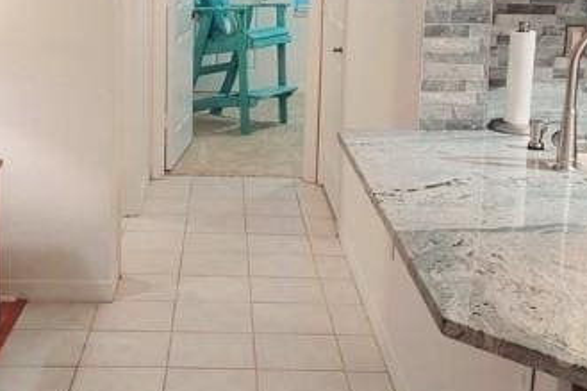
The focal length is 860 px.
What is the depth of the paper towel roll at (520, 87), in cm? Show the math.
Opposite edges: (526, 28), (518, 132)
Physical size ≈ 28.8 cm
Size in the image = √((526 - 518)² + (132 - 28)²) = 104 px
Depth = focal length × physical size / size in the image = 860 × 28.8 / 104 = 238.2 cm
